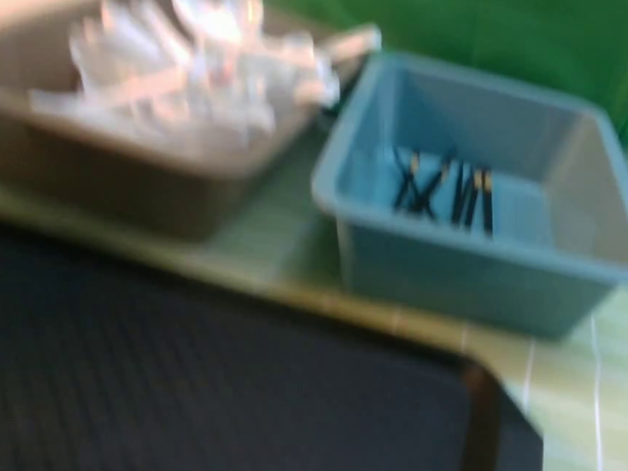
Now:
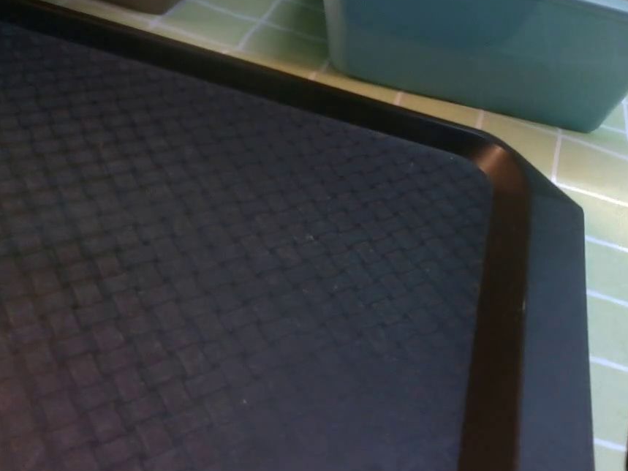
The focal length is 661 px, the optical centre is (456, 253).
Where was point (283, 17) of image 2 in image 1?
[305, 239]
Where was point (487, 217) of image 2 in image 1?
[466, 433]
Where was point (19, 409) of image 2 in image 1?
out of view
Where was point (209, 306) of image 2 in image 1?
out of view
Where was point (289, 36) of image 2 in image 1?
[309, 257]
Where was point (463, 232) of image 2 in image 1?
[444, 449]
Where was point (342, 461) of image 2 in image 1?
out of view
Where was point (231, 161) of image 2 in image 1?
[255, 387]
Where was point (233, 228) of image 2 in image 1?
[253, 453]
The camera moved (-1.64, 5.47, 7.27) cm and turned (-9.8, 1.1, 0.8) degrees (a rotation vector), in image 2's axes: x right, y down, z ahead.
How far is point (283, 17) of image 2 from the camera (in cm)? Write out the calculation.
Match in image 1: (305, 239)
Lens distortion: small
Corrected for the turn = (305, 239) rotated by (9.8, -1.1, -0.8) degrees = (288, 126)
Disparity in y = 126 − 17 = 109 px
Pixels from centre = 126 − 253 = -127 px
Depth = (focal length × move down − pixels from centre × move ahead) / disparity = (661 × 5.47 − (-127) × 7.27) / 109 = (3615.67 − (-923.29)) / 109 = 4538.96 / 109 = 41.6 cm
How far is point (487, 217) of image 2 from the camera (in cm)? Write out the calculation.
Match in image 1: (466, 433)
Lens distortion: small
Corrected for the turn = (466, 433) rotated by (9.8, -1.1, -0.8) degrees = (455, 316)
Disparity in y = 316 − 217 = 99 px
Pixels from centre = 316 − 253 = 63 px
Depth = (focal length × move down − pixels from centre × move ahead) / disparity = (661 × 5.47 − 63 × 7.27) / 99 = (3615.67 − 458.01) / 99 = 3157.66 / 99 = 31.9 cm
